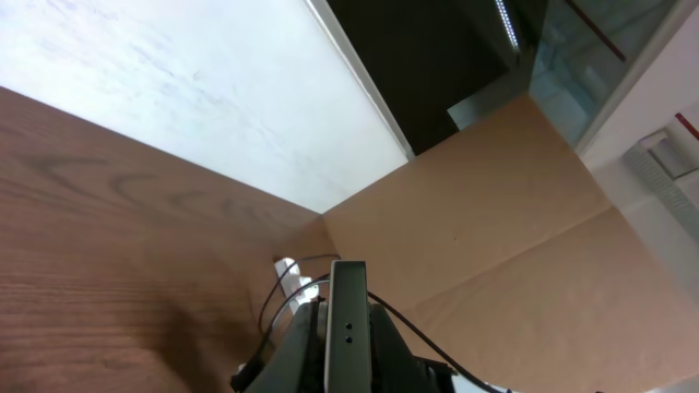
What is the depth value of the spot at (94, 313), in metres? 0.385 m.
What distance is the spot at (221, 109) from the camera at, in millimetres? 621 mm.
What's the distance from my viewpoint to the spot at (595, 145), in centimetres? 232.7 cm.
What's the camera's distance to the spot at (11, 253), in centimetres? 34.4 cm.
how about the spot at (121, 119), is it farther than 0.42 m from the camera Yep.
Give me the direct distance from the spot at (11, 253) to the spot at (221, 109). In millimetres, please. 363 mm.
